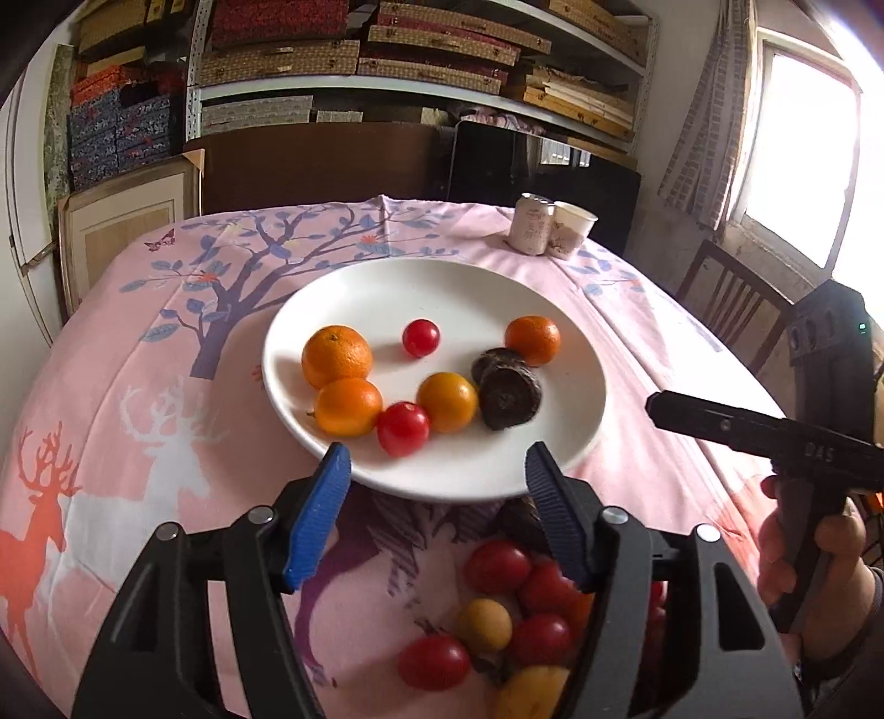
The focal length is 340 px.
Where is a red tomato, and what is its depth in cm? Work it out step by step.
Location: (403, 428)
Edge pixels: (398, 401), (407, 456)
Size in the image = sqrt((407 - 398)**2 + (456 - 401)**2) = 56 px
Physical size ~ 3.1 cm
Depth = focal length * physical size / size in the image = 340 * 3.1 / 56 = 18.8 cm
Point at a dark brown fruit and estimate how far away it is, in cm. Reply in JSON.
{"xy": [509, 396], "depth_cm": 21.1}
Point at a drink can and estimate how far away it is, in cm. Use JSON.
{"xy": [530, 223], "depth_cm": 47.5}
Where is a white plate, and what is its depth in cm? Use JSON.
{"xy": [574, 442], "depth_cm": 19.9}
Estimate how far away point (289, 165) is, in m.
0.914
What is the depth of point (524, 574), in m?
0.139
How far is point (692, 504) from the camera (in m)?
0.194
